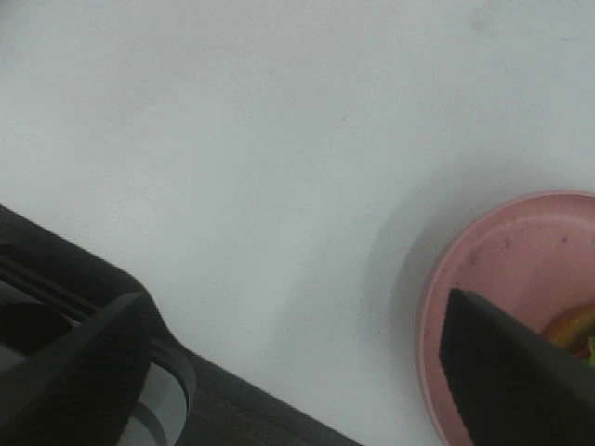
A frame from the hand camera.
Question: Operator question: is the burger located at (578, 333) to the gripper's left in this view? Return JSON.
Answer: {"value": false}

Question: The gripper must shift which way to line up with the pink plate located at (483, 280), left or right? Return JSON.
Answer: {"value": "right"}

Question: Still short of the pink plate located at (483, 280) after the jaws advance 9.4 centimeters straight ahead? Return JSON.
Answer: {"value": true}

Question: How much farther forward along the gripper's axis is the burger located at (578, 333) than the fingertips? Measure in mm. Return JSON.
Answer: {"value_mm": 148}

